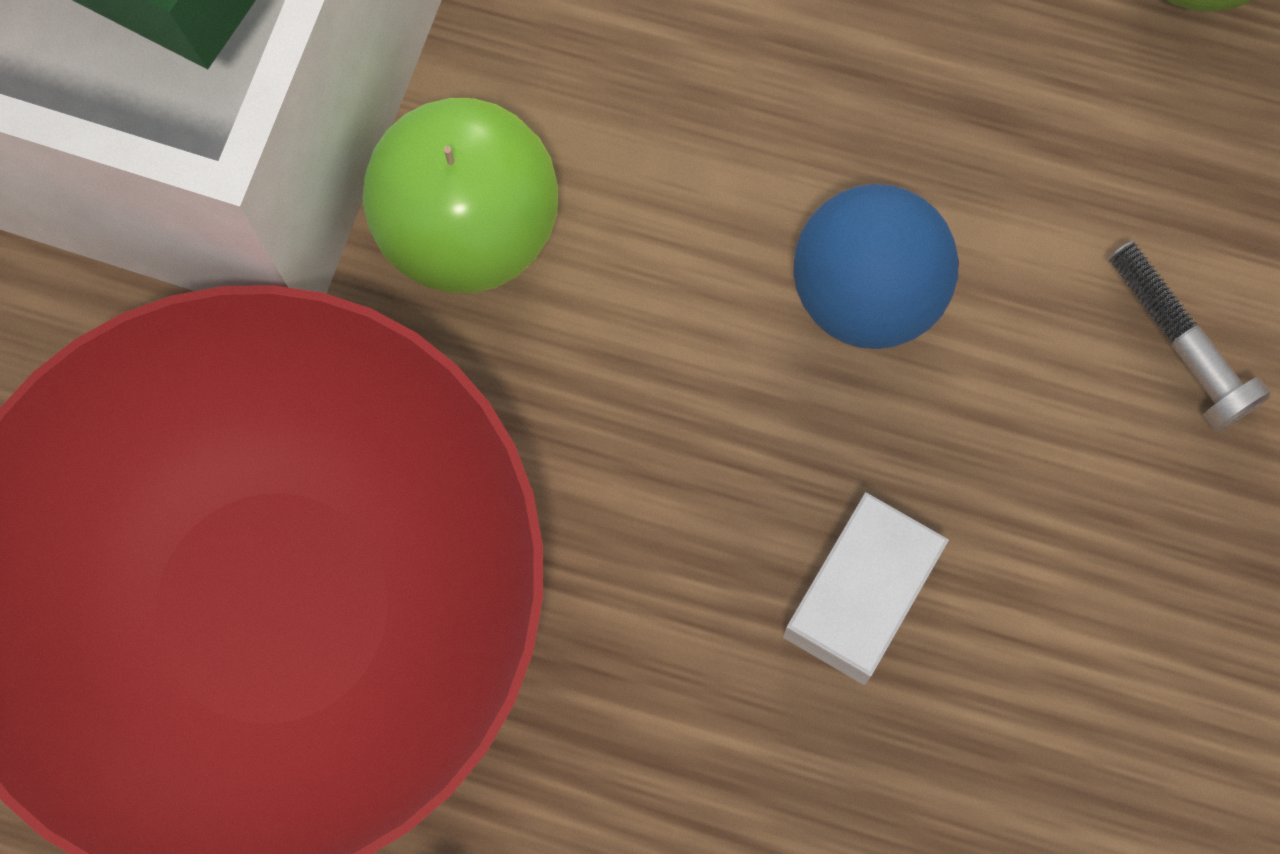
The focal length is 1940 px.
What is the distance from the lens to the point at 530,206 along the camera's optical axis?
65.5 centimetres

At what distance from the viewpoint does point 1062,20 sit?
28.50 inches

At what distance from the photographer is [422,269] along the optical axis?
0.660m

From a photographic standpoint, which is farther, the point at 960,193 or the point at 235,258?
the point at 960,193

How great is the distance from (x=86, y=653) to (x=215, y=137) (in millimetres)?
195

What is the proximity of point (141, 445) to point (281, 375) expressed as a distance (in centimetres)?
5.4

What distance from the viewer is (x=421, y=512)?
26.32 inches

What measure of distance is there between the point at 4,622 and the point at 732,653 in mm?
243

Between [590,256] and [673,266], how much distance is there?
30 mm

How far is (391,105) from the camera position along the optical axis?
2.325ft

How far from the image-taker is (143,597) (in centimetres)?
66.9

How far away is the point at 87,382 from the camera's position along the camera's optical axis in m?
0.648

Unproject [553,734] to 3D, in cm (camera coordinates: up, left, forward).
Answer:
(-10.5, 2.9, 65.9)

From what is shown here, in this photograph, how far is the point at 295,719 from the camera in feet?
2.160

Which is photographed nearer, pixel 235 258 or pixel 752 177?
pixel 235 258

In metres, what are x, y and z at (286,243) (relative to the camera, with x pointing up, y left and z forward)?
(0.060, 0.116, 0.638)

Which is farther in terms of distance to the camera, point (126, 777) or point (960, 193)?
point (960, 193)
